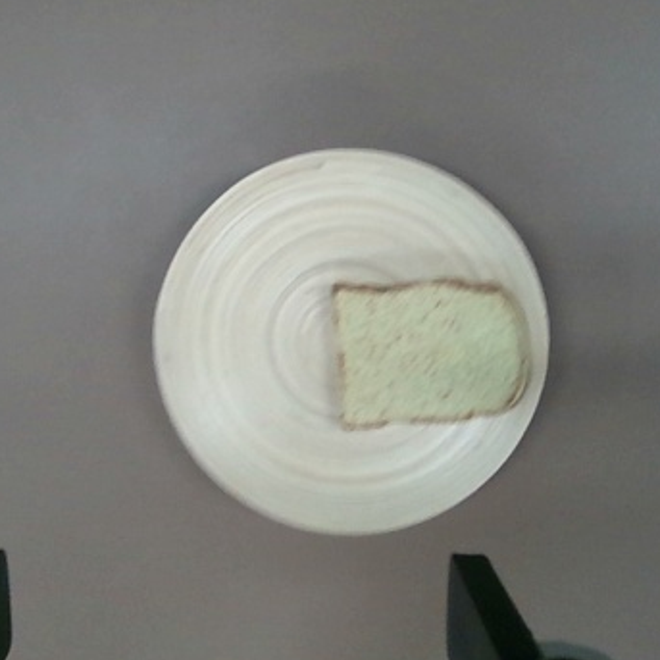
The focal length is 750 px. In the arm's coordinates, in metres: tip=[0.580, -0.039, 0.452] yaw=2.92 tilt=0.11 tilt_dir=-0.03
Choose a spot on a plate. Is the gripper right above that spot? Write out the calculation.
Plate: at (245, 360)
Spot straight below the gripper: (325, 331)
Gap right in the image: about -0.066 m
Gap up in the image: about -0.023 m
Image right, in the arm's axes = (cos(yaw), sin(yaw)) = (cos(2.92), sin(2.92)) = (-0.976, 0.220)
Image up, in the arm's axes = (-sin(yaw), cos(yaw)) = (-0.220, -0.976)
Move = gap right * image right + gap up * image up = -0.066 * (-0.976, 0.220) + (-0.023) * (-0.220, -0.976) = (0.069, 0.008) m
Target = tip + move = (0.580, -0.039) + (0.069, 0.008) = (0.649, -0.031) m
Length of the move = sqrt(0.069^2 + 0.008^2) = 0.069 m
Lined up (within 0.02 m)? 0.069 >= 0.02, so no
